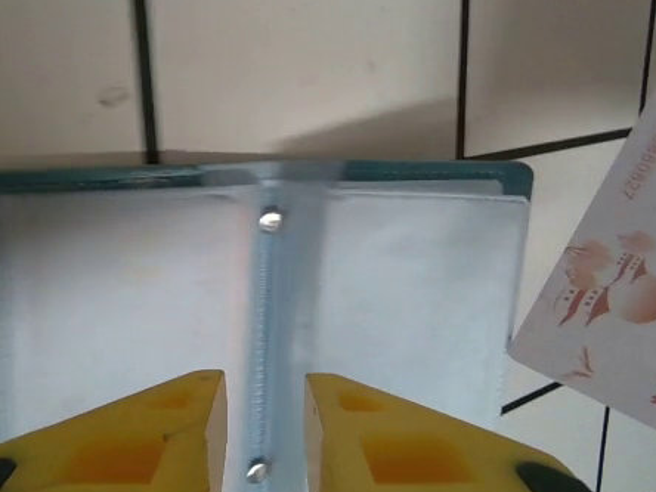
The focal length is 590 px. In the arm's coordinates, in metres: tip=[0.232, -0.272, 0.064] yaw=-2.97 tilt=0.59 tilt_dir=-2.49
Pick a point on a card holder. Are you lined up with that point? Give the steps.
Card holder: pixel (84, 287)
Going straight down, the gripper lands at: (155, 296)
Offset right in the picture ≈ -0.015 m
Offset up in the picture ≈ 0.005 m
Picture right, in the arm's axes = (cos(yaw), sin(yaw)) = (cos(-2.97), sin(-2.97)) = (-0.985, -0.171)
Picture up, in the arm's axes = (-sin(yaw), cos(yaw)) = (0.171, -0.985)
Move = offset right * picture right + offset up * picture up = -0.015 * (-0.985, -0.171) + 0.005 * (0.171, -0.985) = (0.016, -0.002) m
New position = tip + move = (0.232, -0.272) + (0.016, -0.002) = (0.248, -0.274) m
Distance to move = sqrt(0.016^2 + (-0.002)^2) = 0.016 m
Lined up (within 0.02 m)? 0.016 < 0.02, so yes
